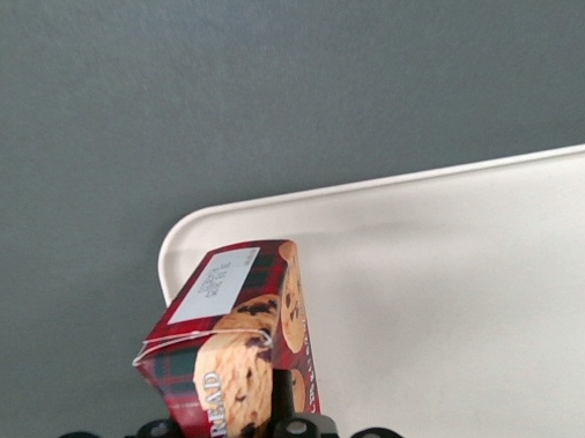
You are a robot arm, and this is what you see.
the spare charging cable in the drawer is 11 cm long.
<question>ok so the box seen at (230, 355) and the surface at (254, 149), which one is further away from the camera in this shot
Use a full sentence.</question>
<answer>In this photo, of the box seen at (230, 355) and the surface at (254, 149), the more distant one is the surface at (254, 149).</answer>
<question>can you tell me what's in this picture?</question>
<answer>a red tartan box with cookies pictured on it is at the corner of a white tray on a dark grey surface, with black gripper parts at the bottom edge.</answer>
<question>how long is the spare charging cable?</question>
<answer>the spare charging cable is 11 cm long.</answer>
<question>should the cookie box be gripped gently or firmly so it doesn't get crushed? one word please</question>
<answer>gently</answer>
